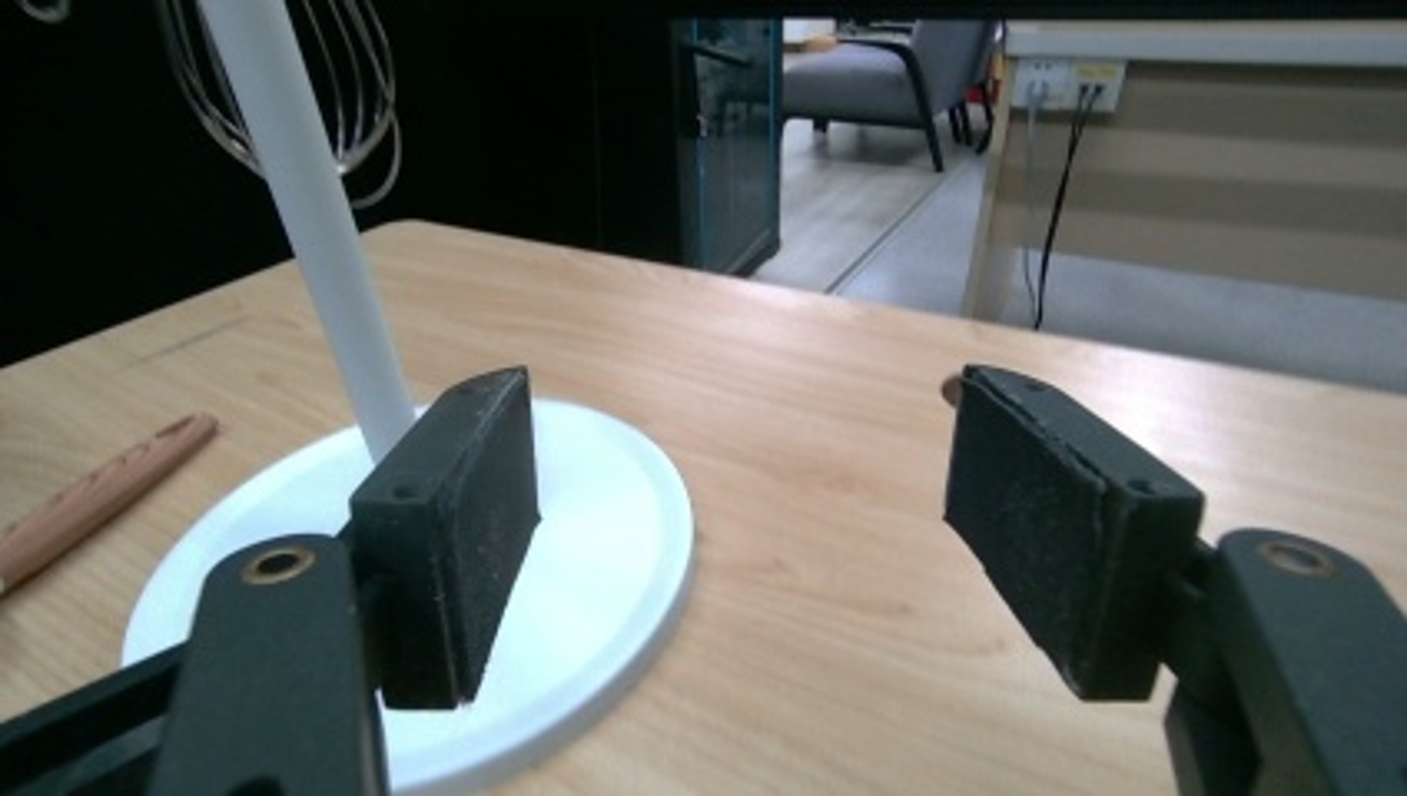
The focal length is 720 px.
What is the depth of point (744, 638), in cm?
25.4
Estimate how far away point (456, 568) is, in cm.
7.3
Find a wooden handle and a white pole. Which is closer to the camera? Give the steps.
Wooden handle: at (38, 538), depth ≈ 29.0 cm
White pole: at (363, 356), depth ≈ 23.5 cm
Compare the depths: 23.5 < 29.0
Answer: white pole
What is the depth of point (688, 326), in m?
0.458
